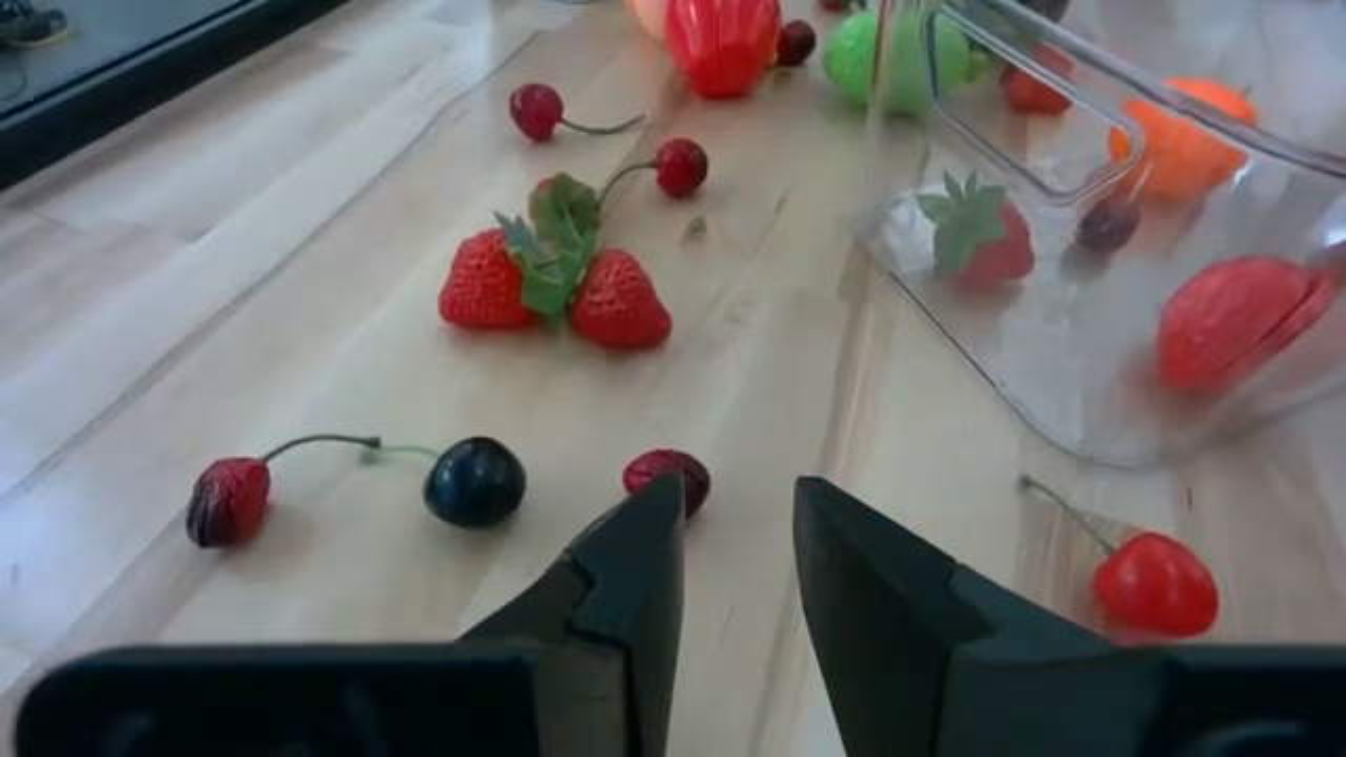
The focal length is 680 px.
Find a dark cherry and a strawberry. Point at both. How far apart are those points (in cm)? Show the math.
Dark cherry: pixel (478, 480), depth ≈ 17.4 cm
Strawberry: pixel (619, 316), depth ≈ 21.2 cm
Gap across the image ≈ 5.6 cm
Depth gap = 21.2 − 17.4 = 3.8 cm
Straight-line distance = √(gap across the image² + depth gap²) = √(5.6² + 3.8²) = 6.8 cm
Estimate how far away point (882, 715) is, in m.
0.072
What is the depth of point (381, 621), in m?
0.170
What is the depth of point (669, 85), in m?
0.336
